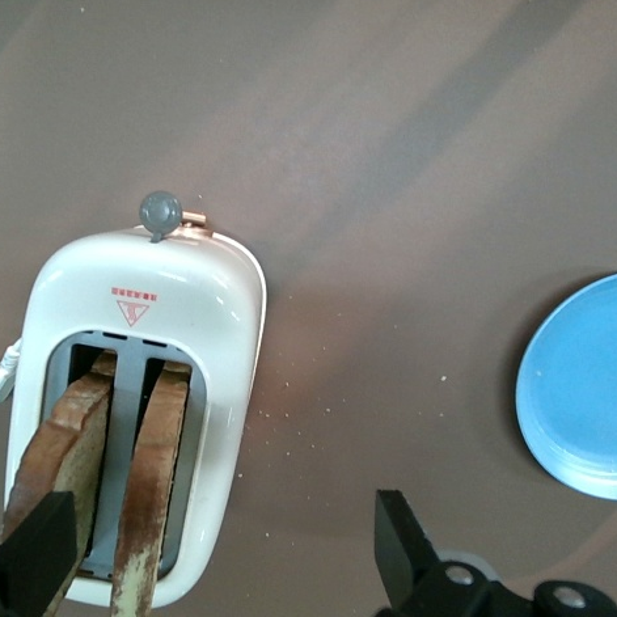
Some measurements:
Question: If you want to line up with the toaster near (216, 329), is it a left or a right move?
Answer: left

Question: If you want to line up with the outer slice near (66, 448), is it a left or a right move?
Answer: left

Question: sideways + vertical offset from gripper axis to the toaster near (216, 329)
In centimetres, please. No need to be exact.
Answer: left 1cm, up 4cm

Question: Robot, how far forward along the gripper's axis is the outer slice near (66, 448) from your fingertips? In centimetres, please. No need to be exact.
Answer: around 6cm

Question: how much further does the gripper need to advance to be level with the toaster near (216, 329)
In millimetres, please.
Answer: around 111mm

